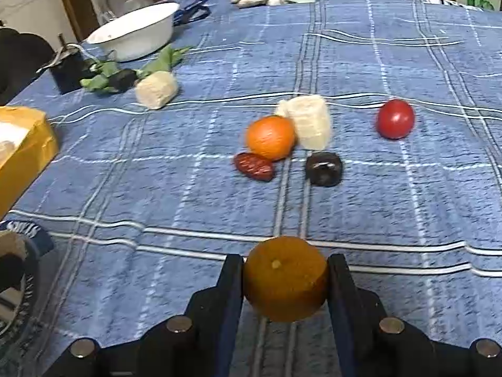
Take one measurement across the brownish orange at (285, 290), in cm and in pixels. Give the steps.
Actual size ≈ 3.1 cm
Edge pixels: (285, 235), (285, 322)
Size in the image = 322 - 235 = 87 px
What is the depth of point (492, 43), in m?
0.318
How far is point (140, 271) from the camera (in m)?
0.171
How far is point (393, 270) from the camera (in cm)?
15.6
